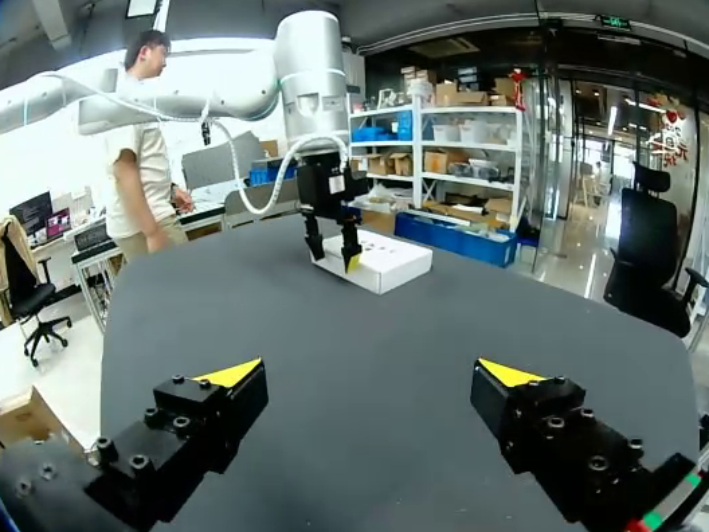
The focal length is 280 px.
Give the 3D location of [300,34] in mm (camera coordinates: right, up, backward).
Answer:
(-87, 342, -309)

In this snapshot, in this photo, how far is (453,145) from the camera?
2.495 meters

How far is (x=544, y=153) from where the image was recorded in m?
1.851

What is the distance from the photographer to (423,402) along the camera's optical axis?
24.4 cm

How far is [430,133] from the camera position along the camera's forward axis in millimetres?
2843

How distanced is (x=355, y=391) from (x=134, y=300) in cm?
49.3

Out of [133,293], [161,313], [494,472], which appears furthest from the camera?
[133,293]

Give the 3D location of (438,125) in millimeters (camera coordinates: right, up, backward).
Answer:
(870, 1497, -2648)

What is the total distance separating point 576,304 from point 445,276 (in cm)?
24.9

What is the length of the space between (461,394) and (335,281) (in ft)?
1.010

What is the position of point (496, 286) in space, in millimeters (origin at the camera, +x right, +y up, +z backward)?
(244, -36, -445)

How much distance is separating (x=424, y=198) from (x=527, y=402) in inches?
129.49

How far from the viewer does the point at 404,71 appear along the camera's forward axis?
297.3 centimetres

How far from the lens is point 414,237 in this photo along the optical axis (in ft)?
9.095

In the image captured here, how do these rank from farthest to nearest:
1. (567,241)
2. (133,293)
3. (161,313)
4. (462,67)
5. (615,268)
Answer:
(567,241) > (462,67) > (615,268) > (133,293) > (161,313)

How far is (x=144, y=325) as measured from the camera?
1.215 feet

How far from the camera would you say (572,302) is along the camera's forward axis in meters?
0.367

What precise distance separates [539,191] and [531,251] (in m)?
0.562

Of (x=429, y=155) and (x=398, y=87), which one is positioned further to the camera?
(x=398, y=87)

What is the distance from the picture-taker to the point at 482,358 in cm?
29.1

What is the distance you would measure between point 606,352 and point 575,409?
0.334 metres

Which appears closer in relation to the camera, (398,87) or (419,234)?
(419,234)

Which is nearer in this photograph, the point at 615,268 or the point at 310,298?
the point at 310,298
